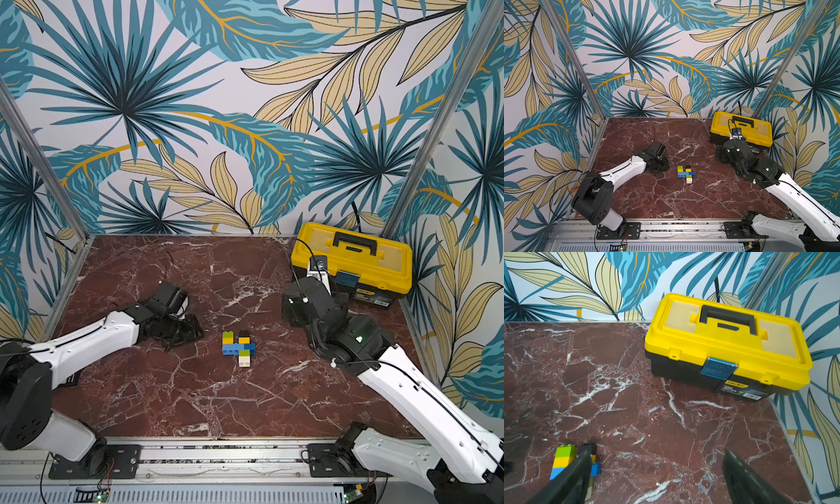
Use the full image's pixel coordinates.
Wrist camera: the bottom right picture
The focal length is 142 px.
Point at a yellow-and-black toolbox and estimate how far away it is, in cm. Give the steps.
Pixel: (726, 348)
Opposite edges: (647, 333), (811, 368)
Size in pixels = √((811 - 647)² + (368 - 333)²) = 168 px
Physical size ≈ 34.5 cm
Depth = focal length × physical size / size in pixels = 142 × 34.5 / 168 = 29.2 cm
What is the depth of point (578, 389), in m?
0.437
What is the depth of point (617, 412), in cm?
40.7
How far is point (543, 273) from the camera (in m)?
0.458
